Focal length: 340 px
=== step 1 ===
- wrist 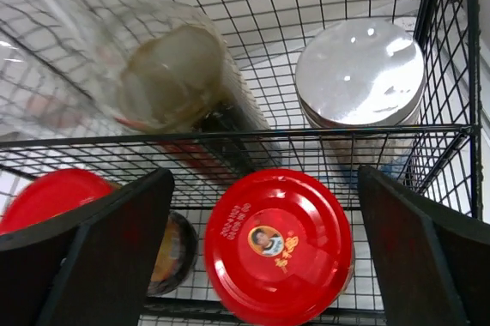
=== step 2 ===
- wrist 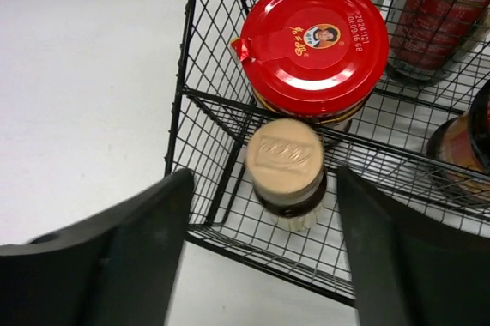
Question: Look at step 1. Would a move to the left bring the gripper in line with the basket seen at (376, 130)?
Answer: nope

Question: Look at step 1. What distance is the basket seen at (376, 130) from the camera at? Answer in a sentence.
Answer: The scene depth at the basket seen at (376, 130) is 132 millimeters.

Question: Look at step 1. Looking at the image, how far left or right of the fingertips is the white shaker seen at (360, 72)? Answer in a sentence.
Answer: The left-right offset of the white shaker seen at (360, 72) with respect to the end effector is 43 millimeters right.

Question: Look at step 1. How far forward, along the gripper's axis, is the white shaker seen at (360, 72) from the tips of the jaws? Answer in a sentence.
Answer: The forward offset of the white shaker seen at (360, 72) from the gripper's fingertips along the gripper's pointing direction is 35 millimeters.

